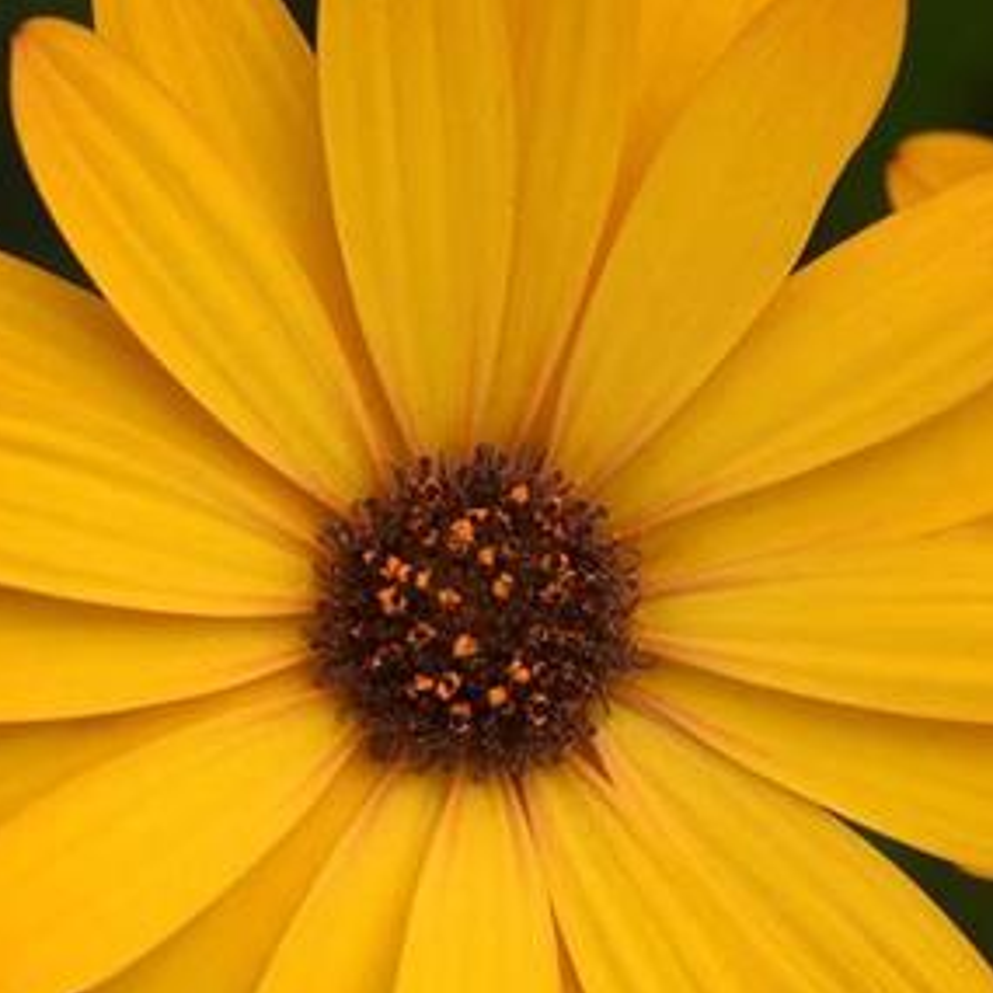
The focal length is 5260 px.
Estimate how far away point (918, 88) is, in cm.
25.0
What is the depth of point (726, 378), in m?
0.207
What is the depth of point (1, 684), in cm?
19.7
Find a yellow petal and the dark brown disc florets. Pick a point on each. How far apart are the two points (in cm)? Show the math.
Yellow petal: at (977, 628), depth ≈ 20.0 cm
Dark brown disc florets: at (475, 614), depth ≈ 21.5 cm
Difference in the image plane ≈ 1.9 cm
Depth difference = 21.5 - 20.0 = 1.5 cm
Distance = sqrt(difference in the image plane^2 + depth difference^2) = sqrt(1.9^2 + 1.5^2) = 2.4 cm
